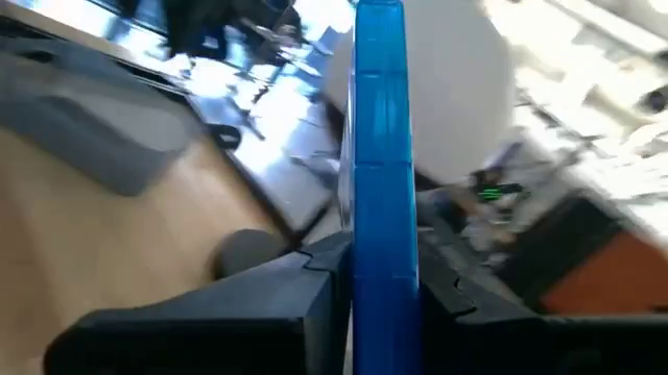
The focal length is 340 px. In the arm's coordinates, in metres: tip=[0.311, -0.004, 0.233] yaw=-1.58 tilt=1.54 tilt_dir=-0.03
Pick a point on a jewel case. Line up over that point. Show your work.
Jewel case: at (378, 156)
Spot straight below the gripper: below the image
Offset right in the image ≈ -0.021 m
Offset up in the image ≈ -0.017 m (measured in the arm's xy plane; from this camera angle, the point appears above the landing spot)
Image right, in the arm's axes = (cos(yaw), sin(yaw)) = (cos(-1.58), sin(-1.58)) = (-0.009, -1.000)
Image up, in the arm's axes = (-sin(yaw), cos(yaw)) = (1.000, -0.009)
Move = offset right * image right + offset up * image up = -0.021 * (-0.009, -1.000) + (-0.017) * (1.000, -0.009) = (-0.017, 0.021) m
Goal = tip + move = (0.311, -0.004) + (-0.017, 0.021) = (0.294, 0.017) m
Length of the move = sqrt((-0.017)^2 + 0.021^2) = 0.027 m
Already lined up (within 0.02 m)? 0.027 >= 0.02, so no
